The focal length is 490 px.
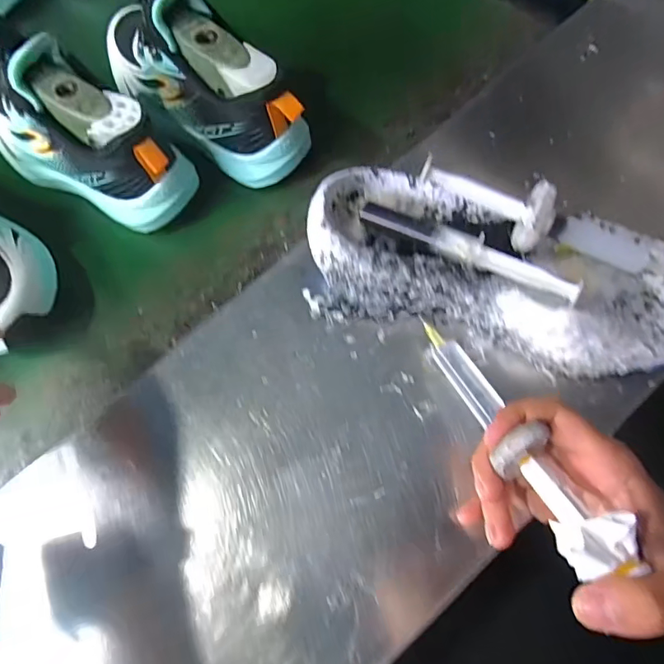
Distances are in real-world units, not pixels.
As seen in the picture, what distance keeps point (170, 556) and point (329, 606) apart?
0.10 meters

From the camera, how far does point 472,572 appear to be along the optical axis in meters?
0.27

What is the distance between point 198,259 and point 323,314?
0.13m

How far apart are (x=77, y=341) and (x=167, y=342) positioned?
0.07 meters

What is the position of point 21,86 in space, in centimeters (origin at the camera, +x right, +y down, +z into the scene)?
(-21.0, -16.6, 34.4)

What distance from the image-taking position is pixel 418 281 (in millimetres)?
290

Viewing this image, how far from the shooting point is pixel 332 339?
1.092ft

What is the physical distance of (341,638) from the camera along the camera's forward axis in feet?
0.91

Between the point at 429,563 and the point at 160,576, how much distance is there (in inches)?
6.33

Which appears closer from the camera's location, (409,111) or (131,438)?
(131,438)

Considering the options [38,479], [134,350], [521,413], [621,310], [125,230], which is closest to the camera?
[521,413]

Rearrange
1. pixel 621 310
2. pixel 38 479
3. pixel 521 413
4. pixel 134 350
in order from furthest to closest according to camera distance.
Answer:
pixel 134 350
pixel 38 479
pixel 621 310
pixel 521 413

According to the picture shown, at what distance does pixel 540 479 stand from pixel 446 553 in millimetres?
86

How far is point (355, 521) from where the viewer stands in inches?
11.60

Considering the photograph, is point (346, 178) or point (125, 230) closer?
point (346, 178)

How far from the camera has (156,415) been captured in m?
0.33

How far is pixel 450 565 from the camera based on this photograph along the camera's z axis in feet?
0.91

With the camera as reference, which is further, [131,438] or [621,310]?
[131,438]

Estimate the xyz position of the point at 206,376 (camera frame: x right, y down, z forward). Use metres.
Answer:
(-0.086, 0.030, 0.337)

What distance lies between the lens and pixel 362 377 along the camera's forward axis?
322mm

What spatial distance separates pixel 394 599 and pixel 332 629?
40 millimetres

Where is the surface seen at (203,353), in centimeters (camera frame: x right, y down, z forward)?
(-9.0, 1.6, 34.6)

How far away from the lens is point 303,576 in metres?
0.29
